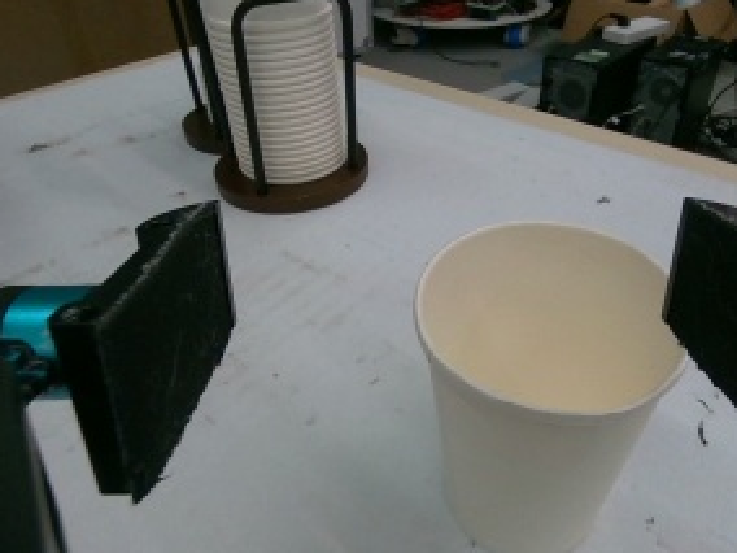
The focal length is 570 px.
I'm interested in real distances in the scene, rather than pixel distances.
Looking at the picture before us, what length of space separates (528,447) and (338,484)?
96mm

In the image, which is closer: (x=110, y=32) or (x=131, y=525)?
(x=131, y=525)

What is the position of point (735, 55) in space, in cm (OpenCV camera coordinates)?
(162.2, -97.5, 235.3)

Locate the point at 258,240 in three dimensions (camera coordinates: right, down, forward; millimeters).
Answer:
(-66, -22, 343)

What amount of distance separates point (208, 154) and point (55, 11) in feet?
5.330

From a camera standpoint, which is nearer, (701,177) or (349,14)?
(349,14)

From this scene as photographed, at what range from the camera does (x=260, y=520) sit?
203 millimetres

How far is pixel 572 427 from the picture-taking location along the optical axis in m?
0.126

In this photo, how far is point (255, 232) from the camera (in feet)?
1.150

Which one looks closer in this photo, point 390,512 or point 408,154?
point 390,512

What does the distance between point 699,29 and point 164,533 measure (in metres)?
2.583

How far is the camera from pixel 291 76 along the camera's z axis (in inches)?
13.10

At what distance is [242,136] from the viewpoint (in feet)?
1.189

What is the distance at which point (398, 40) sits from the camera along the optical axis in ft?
9.555

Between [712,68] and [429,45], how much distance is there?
165.6cm

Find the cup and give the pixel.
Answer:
[543, 380]

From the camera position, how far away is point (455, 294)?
16.9cm

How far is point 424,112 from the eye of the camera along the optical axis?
48.6 centimetres
